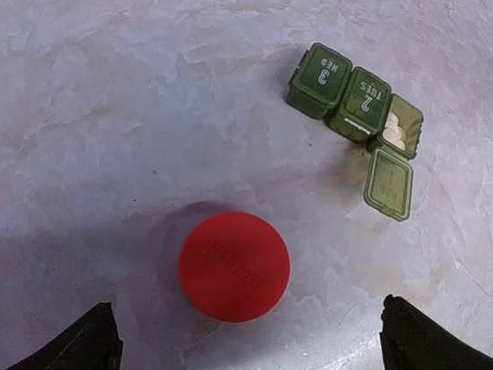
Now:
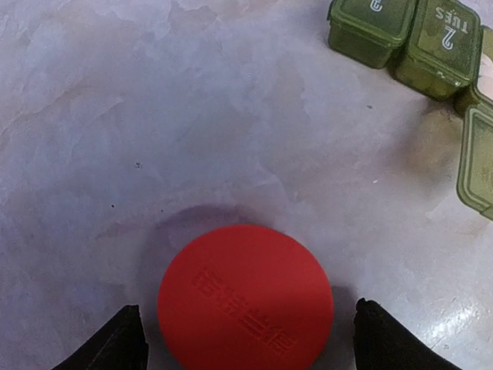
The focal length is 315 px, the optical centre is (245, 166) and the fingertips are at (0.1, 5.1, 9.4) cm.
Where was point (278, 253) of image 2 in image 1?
[257, 229]
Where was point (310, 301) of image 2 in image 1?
[277, 260]
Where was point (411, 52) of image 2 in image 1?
[341, 112]
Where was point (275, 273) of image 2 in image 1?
[255, 242]
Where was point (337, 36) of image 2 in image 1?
[293, 96]
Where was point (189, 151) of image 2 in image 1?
[192, 165]
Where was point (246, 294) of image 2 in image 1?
[237, 255]
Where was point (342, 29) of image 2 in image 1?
[297, 93]
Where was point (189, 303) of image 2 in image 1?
[201, 261]
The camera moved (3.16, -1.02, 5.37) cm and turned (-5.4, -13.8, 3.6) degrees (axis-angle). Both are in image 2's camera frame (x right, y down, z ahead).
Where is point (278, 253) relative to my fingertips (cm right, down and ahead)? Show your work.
Match in image 1: (257, 229)
Lens distortion: small
Corrected for the turn = (257, 229) rotated by (5.4, 13.8, -3.6) degrees = (338, 197)
Shift in x = 338 - 278 = 60 px
Pixels from centre = 338 - 245 = 93 px
Depth = (focal length * move right - pixels from centre * move ahead) / shift = (315 * 3.16 - 93 * 5.37) / 60 = (995.4 - 499.41) / 60 = 495.99 / 60 = 8.3 cm
Right of the camera = (x - centre x) * depth / focal length = (278 - 245) * 8.3 / 315 = 0.9 cm
Down from the camera = (y - centre y) * depth / focal length = (253 - 166) * 8.3 / 315 = 2.3 cm
Offset = (right, down, depth) - fingertips = (0.9, 2.3, 8.3) - (0.1, 5.1, 9.4) = (0.8, -2.8, -1.1) cm
Between the fingers? no
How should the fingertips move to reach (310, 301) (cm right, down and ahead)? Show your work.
Match in image 1: (277, 260)
Lens distortion: too large to triangulate
Estimated depth ≈ 8.2 cm
Right of the camera ≈ 1.8 cm
Down from the camera ≈ 3.8 cm
Offset = (right, down, depth) - fingertips = (1.8, 3.8, 8.2) - (0.1, 5.1, 9.4) = (1.7, -1.3, -1.2) cm
Between the fingers? maybe
